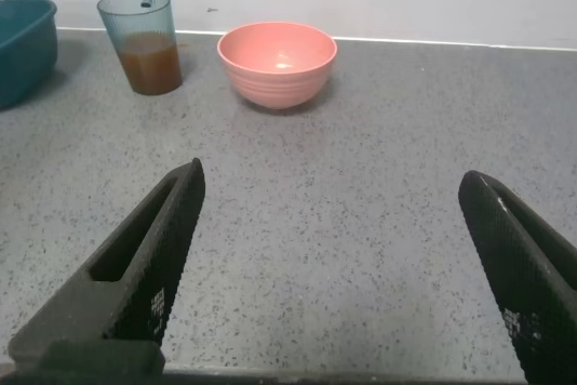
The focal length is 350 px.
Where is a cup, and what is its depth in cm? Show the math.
Position in the image: (141, 44)
Opposite edges: (114, 48), (175, 38)
Size in pixels = √((175 − 114)² + (48 − 38)²) = 62 px
Physical size ≈ 7.4 cm
Distance from the camera = focal length × physical size ÷ size in pixels = 350 × 7.4 ÷ 62 = 41.8 cm
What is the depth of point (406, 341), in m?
0.258
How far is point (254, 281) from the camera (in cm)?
28.9
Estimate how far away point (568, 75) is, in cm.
55.8
